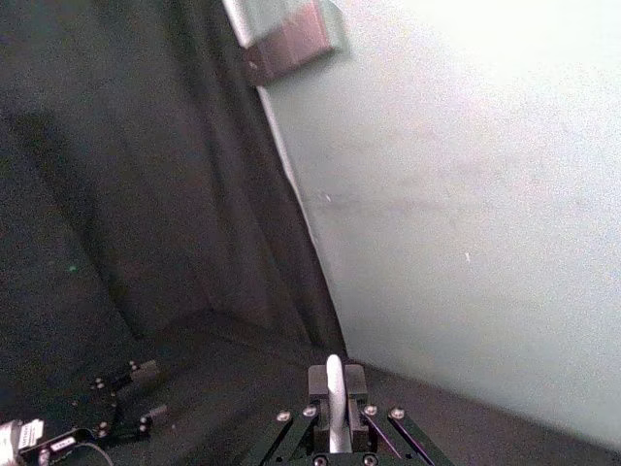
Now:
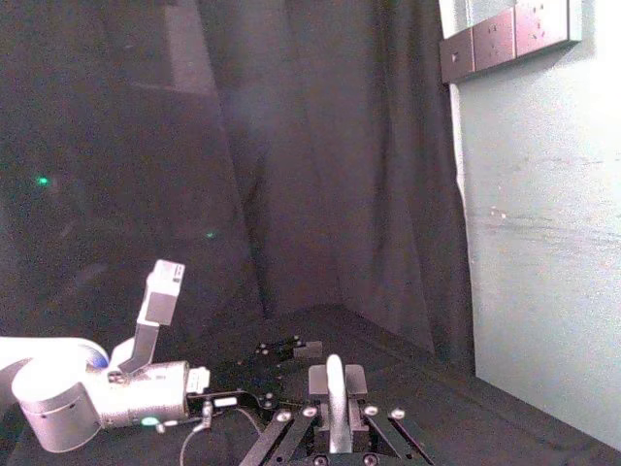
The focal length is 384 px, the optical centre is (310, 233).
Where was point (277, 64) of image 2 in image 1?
[79, 94]
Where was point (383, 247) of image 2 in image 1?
[235, 244]
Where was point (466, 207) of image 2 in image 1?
[299, 194]
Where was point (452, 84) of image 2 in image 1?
[260, 87]
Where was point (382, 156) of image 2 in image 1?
[212, 163]
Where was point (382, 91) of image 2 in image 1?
[196, 103]
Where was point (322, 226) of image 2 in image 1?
[170, 239]
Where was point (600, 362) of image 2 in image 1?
[417, 299]
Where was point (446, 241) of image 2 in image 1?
[289, 226]
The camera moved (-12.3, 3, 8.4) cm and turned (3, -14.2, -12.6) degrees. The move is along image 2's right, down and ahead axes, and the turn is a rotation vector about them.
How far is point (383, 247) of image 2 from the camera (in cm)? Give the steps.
Same point in image 1: (235, 244)
Lens distortion: small
Corrected for the turn = (235, 244) rotated by (-3, 14.2, 12.6) degrees = (328, 258)
Disparity in x = 328 - 383 = -55 px
Pixels from centre = 328 - 310 = 18 px
Depth = (focal length · move right - pixels from centre · move ahead) / disparity = (384 · (-12.3) - 18 · 8.4) / (-55) = (-4723.2 - 151.2) / (-55) = -4874.4 / (-55) = 88.6 cm
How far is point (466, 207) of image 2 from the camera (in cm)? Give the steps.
Same point in image 1: (299, 194)
Lens distortion: small
Corrected for the turn = (299, 194) rotated by (-3, 14.2, 12.6) degrees = (401, 223)
Disparity in x = 401 - 466 = -65 px
Pixels from centre = 401 - 310 = 91 px
Depth = (focal length · move right - pixels from centre · move ahead) / disparity = (384 · (-12.3) - 91 · 8.4) / (-65) = (-4723.2 - 764.4) / (-65) = -5487.6 / (-65) = 84.4 cm
